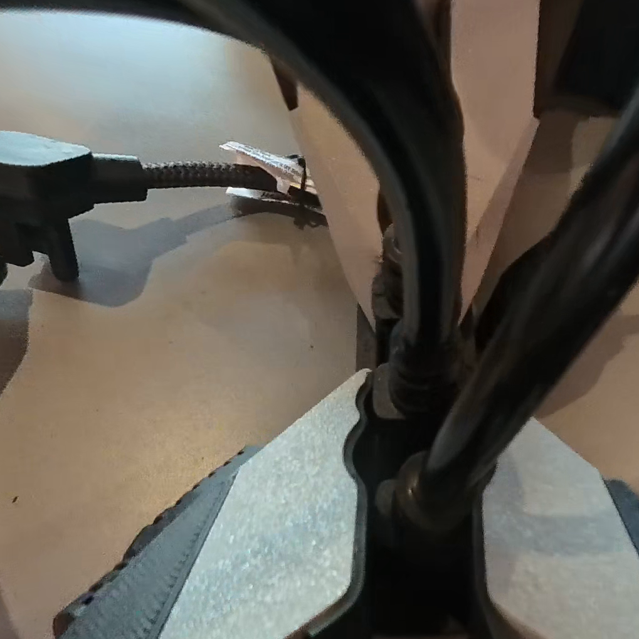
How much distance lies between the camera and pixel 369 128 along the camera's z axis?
0.054 metres

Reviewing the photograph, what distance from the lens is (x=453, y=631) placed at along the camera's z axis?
13.0 centimetres

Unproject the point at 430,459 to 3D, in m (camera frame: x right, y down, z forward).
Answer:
(0.017, 0.022, 0.073)

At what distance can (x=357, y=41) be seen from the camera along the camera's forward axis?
4.9 centimetres

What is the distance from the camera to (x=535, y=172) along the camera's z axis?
23.7 centimetres

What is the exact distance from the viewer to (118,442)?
177 mm

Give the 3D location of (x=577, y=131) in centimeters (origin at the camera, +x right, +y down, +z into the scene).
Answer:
(12.9, -8.9, 25.1)

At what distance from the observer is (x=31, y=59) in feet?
0.943

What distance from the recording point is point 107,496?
0.166m

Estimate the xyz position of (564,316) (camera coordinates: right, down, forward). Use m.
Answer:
(0.023, 0.000, 0.044)

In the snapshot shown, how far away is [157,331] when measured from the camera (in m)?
0.200

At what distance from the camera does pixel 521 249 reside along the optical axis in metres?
0.212
